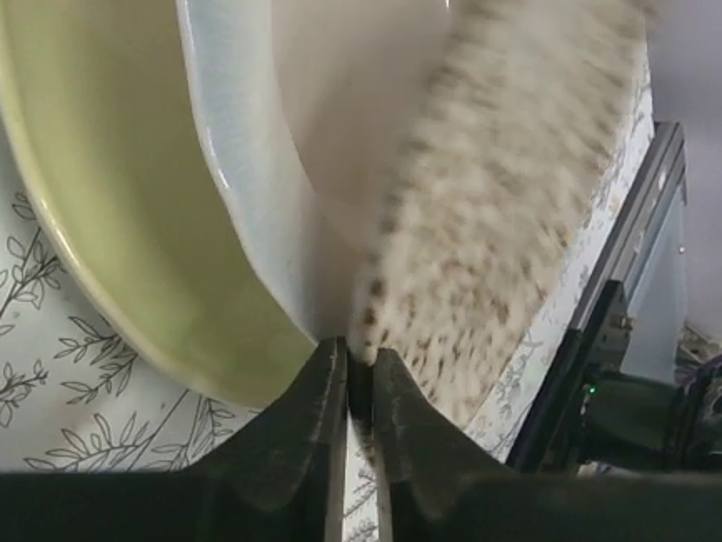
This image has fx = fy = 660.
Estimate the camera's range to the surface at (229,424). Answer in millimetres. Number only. 192
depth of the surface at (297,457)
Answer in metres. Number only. 0.083
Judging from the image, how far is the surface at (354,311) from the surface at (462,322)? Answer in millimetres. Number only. 55
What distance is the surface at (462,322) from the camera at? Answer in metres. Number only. 0.184
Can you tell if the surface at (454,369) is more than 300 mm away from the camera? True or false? False.
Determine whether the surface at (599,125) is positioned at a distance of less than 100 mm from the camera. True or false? False.
